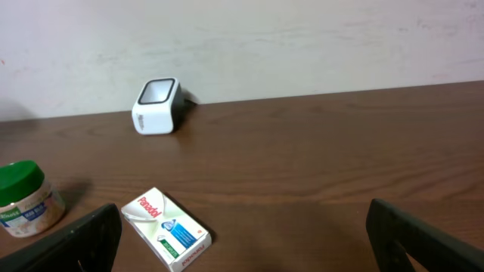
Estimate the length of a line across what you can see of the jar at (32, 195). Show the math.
True size ≈ 9.6 cm
Opposite edges: (32, 161), (32, 235)
Size in pixels = 235 - 161 = 74 px
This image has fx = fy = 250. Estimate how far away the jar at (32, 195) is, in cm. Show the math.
Distance from the camera = focal length × true size / size in pixels = 250 × 9.6 / 74 = 32.4 cm
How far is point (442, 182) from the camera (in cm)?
30.5
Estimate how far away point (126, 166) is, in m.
0.433
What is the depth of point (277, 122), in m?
0.491
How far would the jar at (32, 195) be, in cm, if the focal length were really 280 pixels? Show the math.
Distance from the camera = focal length × true size / size in pixels = 280 × 9.6 / 74 = 36.3 cm
